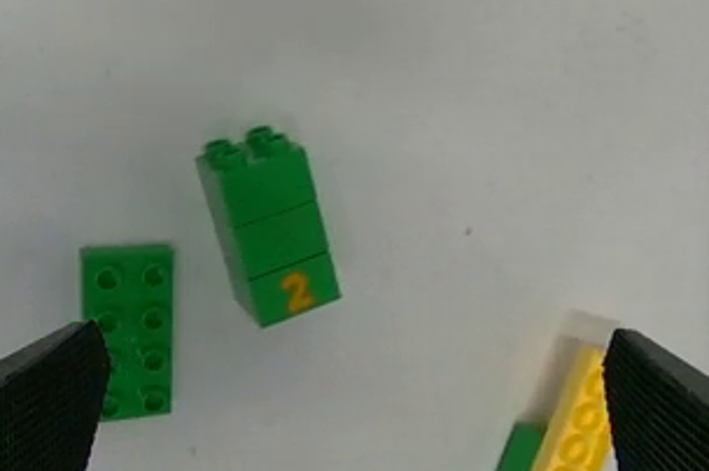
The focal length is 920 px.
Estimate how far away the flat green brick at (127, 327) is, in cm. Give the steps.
Actual span ≈ 6.3 cm
Opposite edges: (127, 245), (127, 418)
Span in pixels = 418 − 245 = 173 px
Distance = focal length × actual span / span in pixels = 920 × 6.3 / 173 = 33.5 cm
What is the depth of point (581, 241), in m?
0.412
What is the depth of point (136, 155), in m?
0.315
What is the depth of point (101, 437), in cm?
33.5
